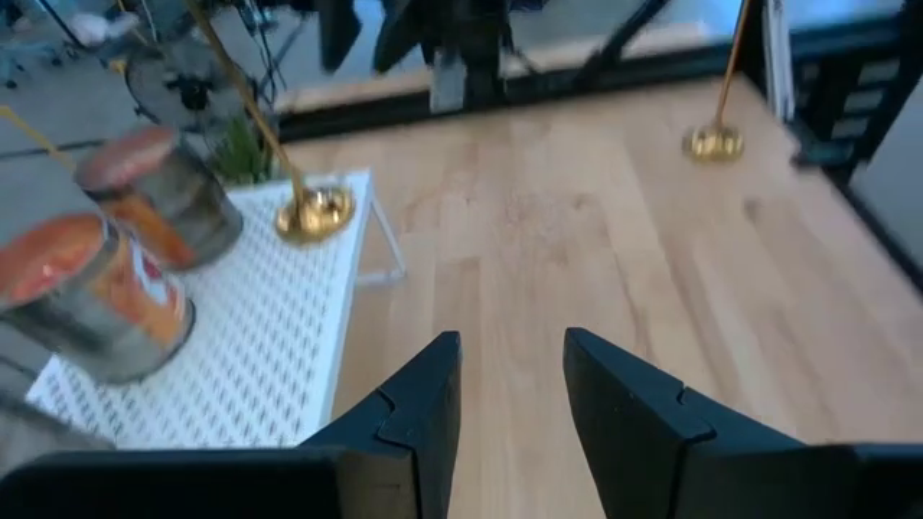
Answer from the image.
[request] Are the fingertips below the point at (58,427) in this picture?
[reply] No.
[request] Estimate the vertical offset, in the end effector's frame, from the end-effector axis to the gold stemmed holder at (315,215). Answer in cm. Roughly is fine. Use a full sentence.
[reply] The up/down move of the end effector in its own frame that lines it up with the gold stemmed holder at (315,215) is 3 centimeters down.
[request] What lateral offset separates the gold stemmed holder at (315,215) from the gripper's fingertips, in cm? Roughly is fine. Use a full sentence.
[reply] I need to move sideways to line up with the gold stemmed holder at (315,215), and the move is 13 centimeters to the left.
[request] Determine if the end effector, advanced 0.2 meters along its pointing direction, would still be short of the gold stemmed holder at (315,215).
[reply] Yes.
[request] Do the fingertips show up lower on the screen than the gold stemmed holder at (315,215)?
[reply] Yes.
